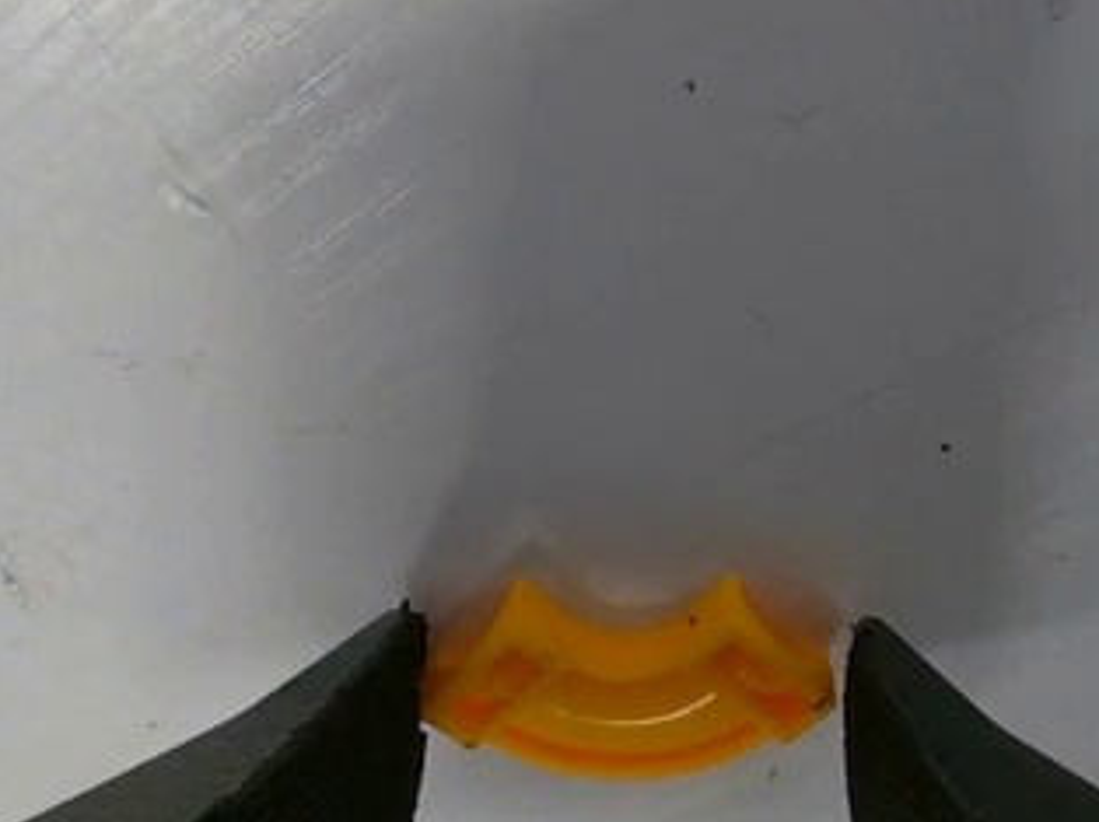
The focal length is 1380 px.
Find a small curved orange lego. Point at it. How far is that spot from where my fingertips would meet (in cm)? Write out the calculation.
Where the fingertips would meet: pixel (630, 640), depth: about 14.9 cm
Small curved orange lego: pixel (628, 708), depth: about 14.9 cm
Forward = object depth - fingertip depth = 14.9 - 14.9 = 0.0 cm
Right of the fingertips: about 0.0 cm
Down from the fingertips: about 0.7 cm
Distance = sqrt(forward^2 + right^2 + down^2) = sqrt(0.0^2 + 0.0^2 + 0.7^2) = 0.7 cm
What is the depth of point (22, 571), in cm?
14.7
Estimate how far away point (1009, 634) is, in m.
0.152
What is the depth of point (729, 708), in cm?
14.9
